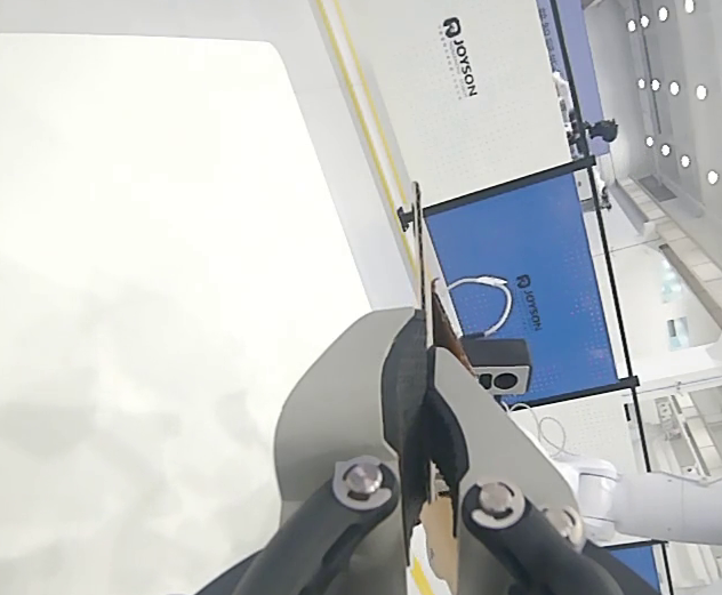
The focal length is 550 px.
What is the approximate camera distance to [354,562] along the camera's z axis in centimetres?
8.5

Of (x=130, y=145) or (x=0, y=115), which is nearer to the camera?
(x=0, y=115)

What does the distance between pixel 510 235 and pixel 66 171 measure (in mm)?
3067

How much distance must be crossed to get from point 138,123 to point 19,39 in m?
0.11

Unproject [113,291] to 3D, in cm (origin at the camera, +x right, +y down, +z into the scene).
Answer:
(-17.9, -0.3, 42.0)

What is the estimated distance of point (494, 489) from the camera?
8.6cm

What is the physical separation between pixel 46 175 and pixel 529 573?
414mm

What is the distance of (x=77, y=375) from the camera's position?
37.2 cm

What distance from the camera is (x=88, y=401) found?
0.37 metres

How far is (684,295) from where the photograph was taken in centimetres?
667.0

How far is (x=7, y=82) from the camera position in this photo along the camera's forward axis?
1.252 ft

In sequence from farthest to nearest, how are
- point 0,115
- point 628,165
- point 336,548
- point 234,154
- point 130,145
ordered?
point 628,165
point 234,154
point 130,145
point 0,115
point 336,548

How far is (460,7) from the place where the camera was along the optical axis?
2899mm

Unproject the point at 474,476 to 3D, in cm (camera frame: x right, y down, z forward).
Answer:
(2.0, 3.1, 9.2)

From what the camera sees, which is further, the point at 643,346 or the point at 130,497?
the point at 643,346

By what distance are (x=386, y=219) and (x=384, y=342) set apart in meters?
3.09

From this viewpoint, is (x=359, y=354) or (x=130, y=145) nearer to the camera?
(x=359, y=354)

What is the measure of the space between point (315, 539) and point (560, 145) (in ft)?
10.58

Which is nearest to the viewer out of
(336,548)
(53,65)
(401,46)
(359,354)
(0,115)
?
(336,548)

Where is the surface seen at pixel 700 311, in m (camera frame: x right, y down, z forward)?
(4.363, 0.143, 6.552)

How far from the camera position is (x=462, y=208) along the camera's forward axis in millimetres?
3290

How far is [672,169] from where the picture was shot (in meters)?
7.71

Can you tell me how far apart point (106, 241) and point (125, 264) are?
0.02m
